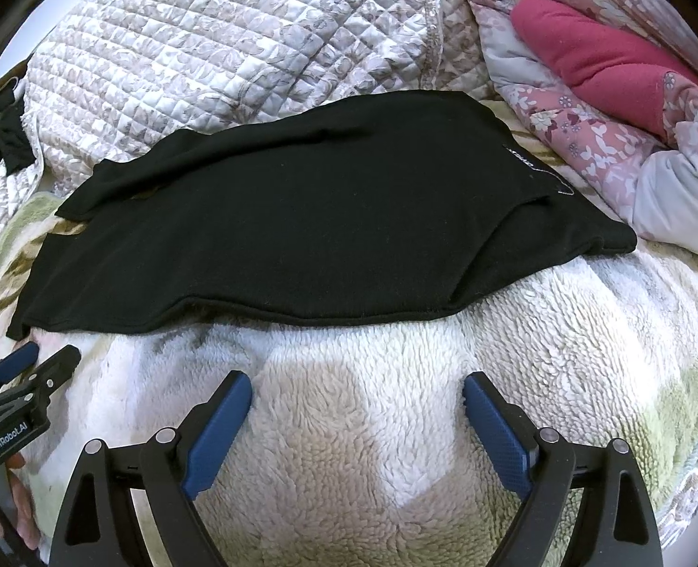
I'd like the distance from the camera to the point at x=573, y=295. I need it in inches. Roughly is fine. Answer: 4
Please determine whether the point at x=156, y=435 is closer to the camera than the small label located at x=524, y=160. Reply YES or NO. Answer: YES
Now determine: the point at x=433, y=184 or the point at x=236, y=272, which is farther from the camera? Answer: point at x=433, y=184
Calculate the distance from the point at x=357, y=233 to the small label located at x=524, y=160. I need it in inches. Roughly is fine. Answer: 6
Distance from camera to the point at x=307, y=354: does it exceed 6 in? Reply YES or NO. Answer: NO
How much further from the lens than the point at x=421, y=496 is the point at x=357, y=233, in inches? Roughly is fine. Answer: 3
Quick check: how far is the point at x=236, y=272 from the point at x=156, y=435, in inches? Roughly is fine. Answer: 3
